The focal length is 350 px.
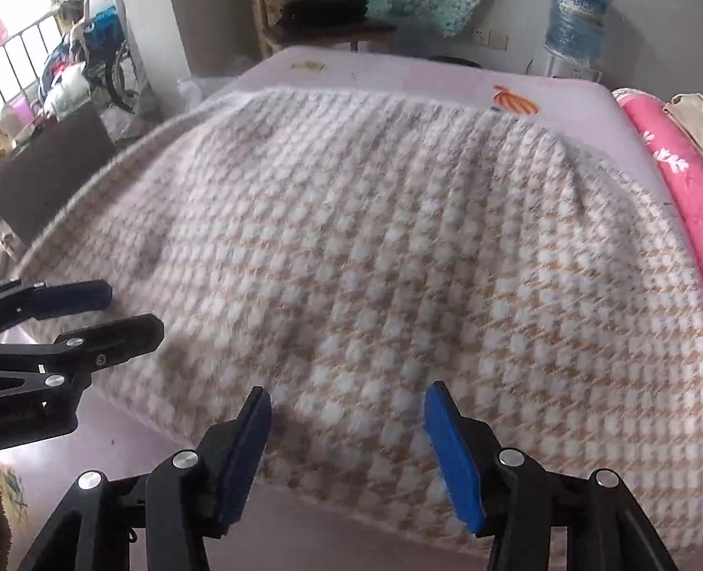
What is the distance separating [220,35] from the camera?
116.9cm

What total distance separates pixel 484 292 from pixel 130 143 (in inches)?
70.48

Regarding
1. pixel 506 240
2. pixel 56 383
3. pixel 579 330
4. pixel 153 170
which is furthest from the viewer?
pixel 153 170

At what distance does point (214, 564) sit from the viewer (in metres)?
0.087

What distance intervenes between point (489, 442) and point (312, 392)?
7.0cm

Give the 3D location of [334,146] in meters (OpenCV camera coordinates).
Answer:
(-0.009, -0.079, 0.186)

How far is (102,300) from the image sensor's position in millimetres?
157

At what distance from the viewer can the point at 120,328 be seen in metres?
0.112

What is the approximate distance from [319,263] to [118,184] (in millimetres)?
191

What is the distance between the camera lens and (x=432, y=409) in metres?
0.105

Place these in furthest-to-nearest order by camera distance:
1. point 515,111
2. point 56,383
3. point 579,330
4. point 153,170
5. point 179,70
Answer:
point 179,70
point 515,111
point 153,170
point 579,330
point 56,383

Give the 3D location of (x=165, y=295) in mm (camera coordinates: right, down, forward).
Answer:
(-96, 4, 161)

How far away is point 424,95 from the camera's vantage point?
1.204 ft

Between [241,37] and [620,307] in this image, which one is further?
[241,37]

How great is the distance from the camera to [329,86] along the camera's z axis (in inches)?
15.33

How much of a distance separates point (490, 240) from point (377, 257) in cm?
5.6

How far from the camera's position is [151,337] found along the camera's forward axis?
125mm

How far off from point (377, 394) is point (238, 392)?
0.055 meters

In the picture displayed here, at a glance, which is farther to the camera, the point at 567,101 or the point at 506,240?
the point at 567,101

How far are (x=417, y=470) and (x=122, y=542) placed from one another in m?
0.098

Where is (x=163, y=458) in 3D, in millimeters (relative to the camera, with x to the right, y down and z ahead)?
(-98, 88, 144)

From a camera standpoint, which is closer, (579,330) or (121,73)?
(579,330)

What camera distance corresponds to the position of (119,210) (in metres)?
0.200
